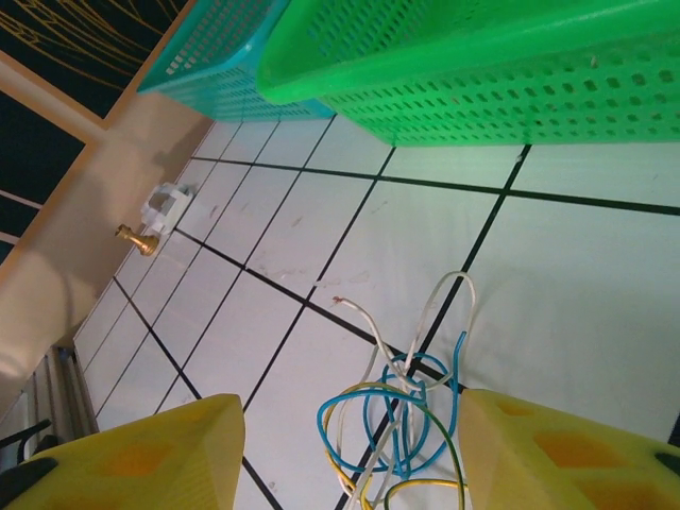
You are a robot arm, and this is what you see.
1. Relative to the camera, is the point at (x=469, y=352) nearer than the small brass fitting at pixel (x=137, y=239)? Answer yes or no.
yes
